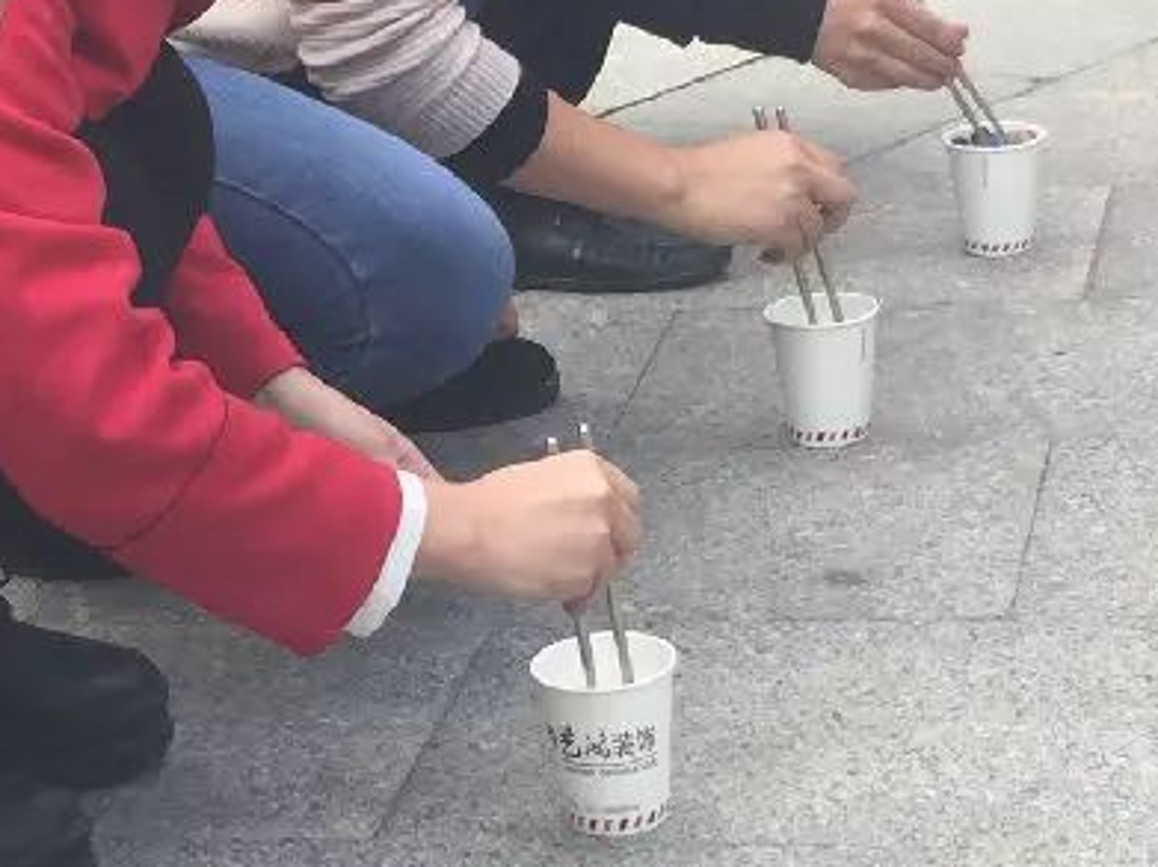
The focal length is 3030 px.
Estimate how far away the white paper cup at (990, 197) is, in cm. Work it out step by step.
Opposite edges: (1004, 119), (1004, 258)
Physical size ≈ 15.9 cm
Size in the image = 258 − 119 = 139 px
Depth = focal length × physical size / size in the image = 3030 × 15.9 / 139 = 346.6 cm
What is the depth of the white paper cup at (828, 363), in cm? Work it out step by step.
Opposite edges: (819, 294), (819, 451)
Physical size ≈ 15.8 cm
Size in the image = 451 − 294 = 157 px
Depth = focal length × physical size / size in the image = 3030 × 15.8 / 157 = 304.9 cm
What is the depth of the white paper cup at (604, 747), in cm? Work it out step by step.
Opposite edges: (607, 627), (607, 841)
Physical size ≈ 16.6 cm
Size in the image = 841 − 627 = 214 px
Depth = focal length × physical size / size in the image = 3030 × 16.6 / 214 = 235.0 cm
